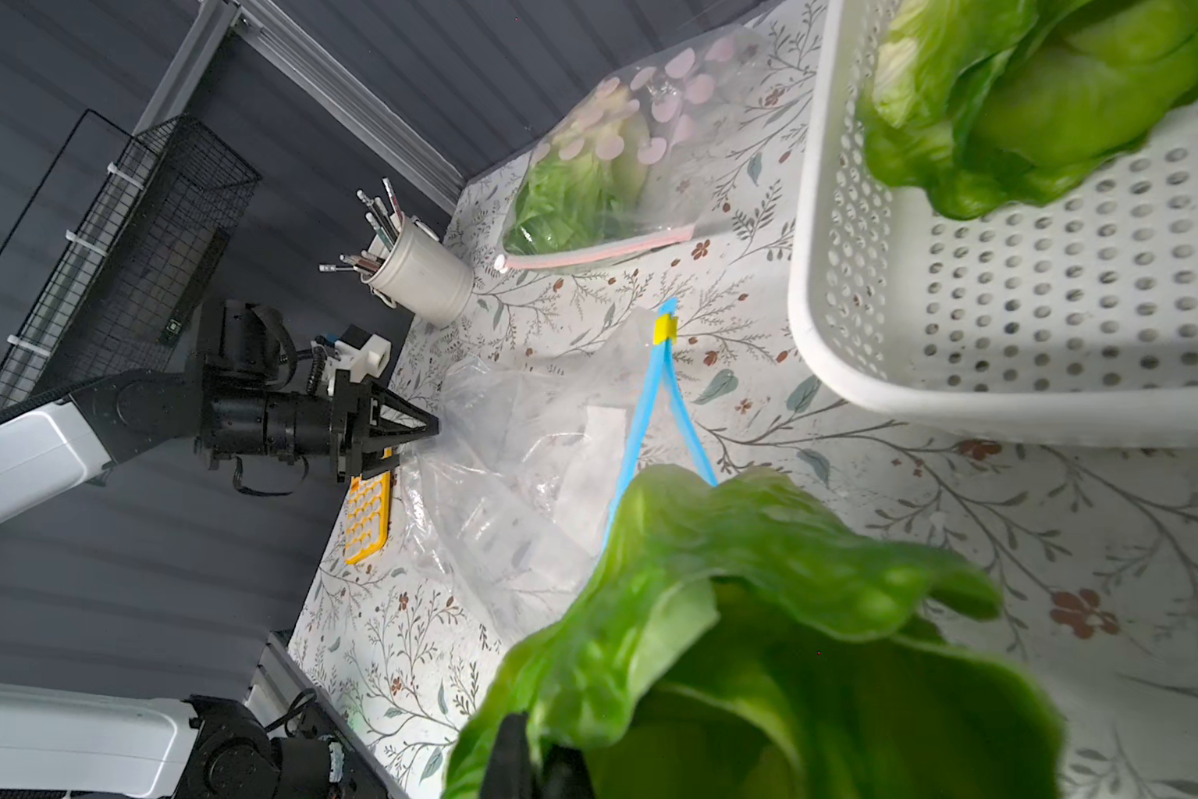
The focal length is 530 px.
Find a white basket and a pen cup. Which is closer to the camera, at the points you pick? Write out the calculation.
White basket: at (1109, 315), depth ≈ 22.6 cm
Pen cup: at (422, 276), depth ≈ 64.8 cm
Comparison: 22.6 < 64.8
Closer to the camera: white basket
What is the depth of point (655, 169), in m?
0.449
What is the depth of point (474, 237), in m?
0.762
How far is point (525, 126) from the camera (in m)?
0.738
